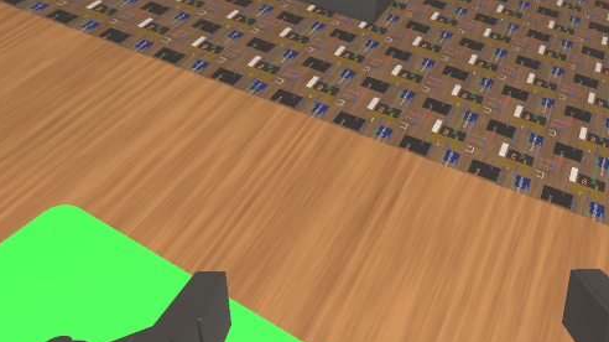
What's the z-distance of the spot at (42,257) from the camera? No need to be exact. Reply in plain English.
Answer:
The distance between the lens and the spot at (42,257) is 14 inches.
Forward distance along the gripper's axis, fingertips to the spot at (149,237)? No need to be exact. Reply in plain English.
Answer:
Projected onto the approach axis, the distance from the fingertips to the spot at (149,237) comes to 9 inches.
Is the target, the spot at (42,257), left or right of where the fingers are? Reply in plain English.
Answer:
To grasp the spot at (42,257), the jaws have to slide left.
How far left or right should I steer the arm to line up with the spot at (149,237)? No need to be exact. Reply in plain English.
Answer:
The off-center distance of the spot at (149,237) from the gripper centerline is 6 inches to the left.
